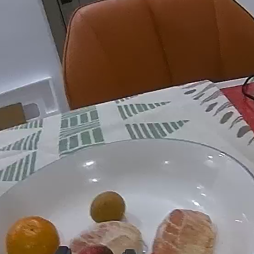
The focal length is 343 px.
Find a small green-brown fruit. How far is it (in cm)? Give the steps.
Pixel: (108, 207)
Edge pixels: (90, 206), (125, 206)
Size in the image = 125 - 90 = 35 px
Actual size: about 2.7 cm
Depth = focal length * actual size / size in the image = 343 * 2.7 / 35 = 26.5 cm
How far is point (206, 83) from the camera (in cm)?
46.6
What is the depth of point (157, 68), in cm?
73.9
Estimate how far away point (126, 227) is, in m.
0.24
